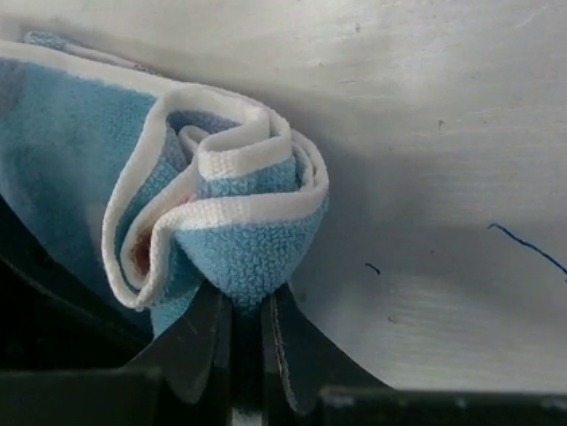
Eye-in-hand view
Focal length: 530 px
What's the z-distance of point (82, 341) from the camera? about 0.165 m
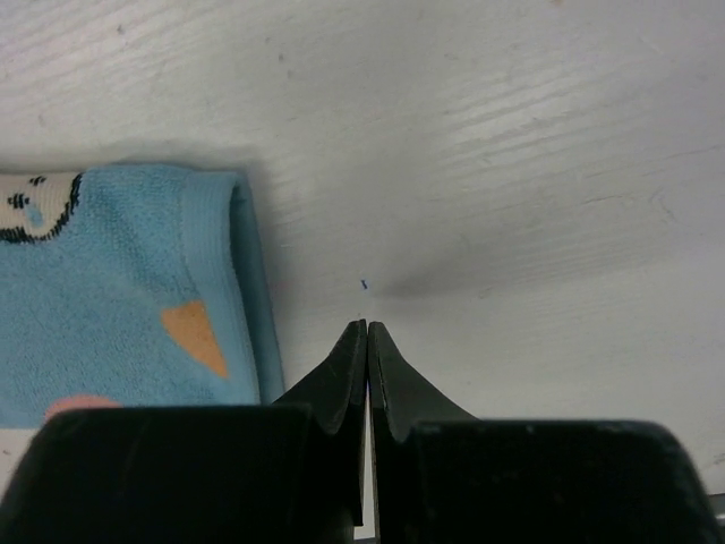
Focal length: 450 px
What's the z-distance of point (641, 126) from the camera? about 0.125 m
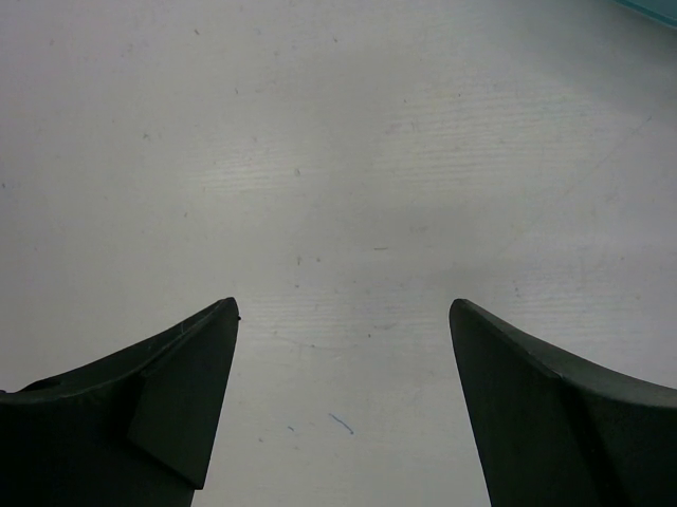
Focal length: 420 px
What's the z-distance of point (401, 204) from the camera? about 0.290 m
